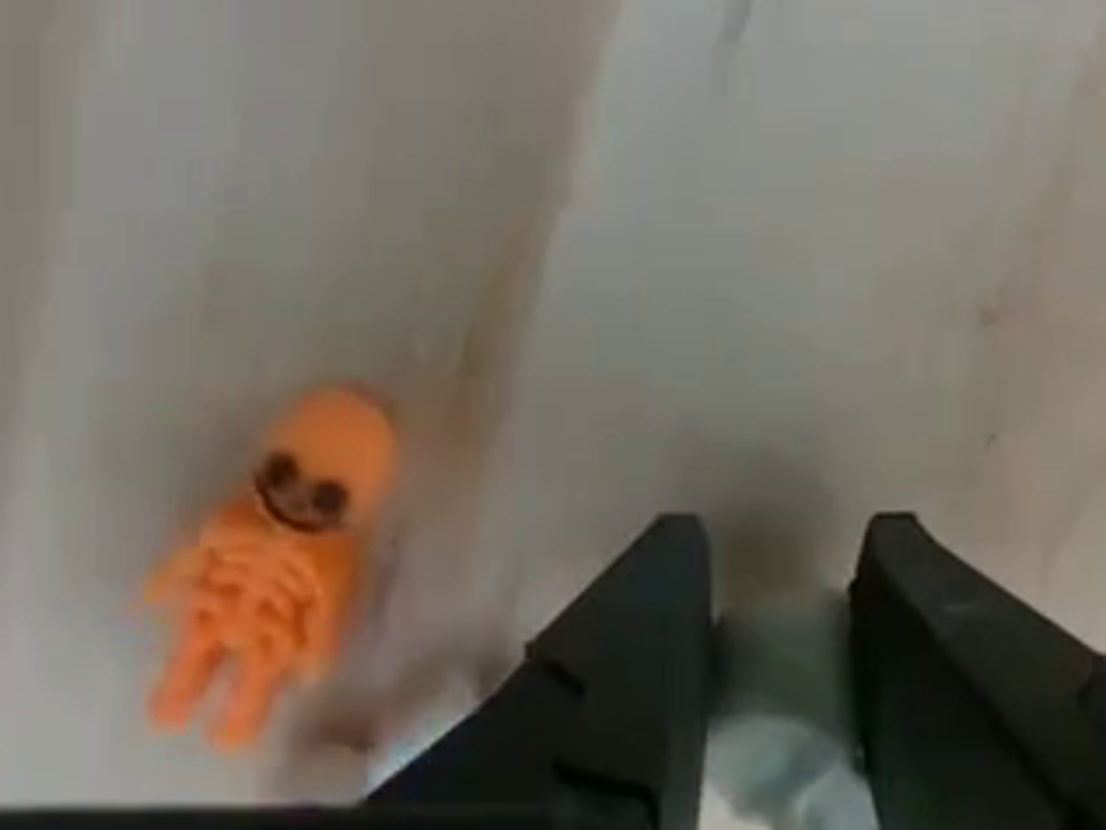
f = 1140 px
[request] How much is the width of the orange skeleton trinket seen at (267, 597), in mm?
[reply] 17 mm
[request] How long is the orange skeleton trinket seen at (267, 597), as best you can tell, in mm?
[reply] 37 mm
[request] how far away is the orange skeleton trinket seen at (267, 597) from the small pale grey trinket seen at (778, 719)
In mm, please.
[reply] 48 mm
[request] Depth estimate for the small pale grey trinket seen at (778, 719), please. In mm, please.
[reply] 104 mm
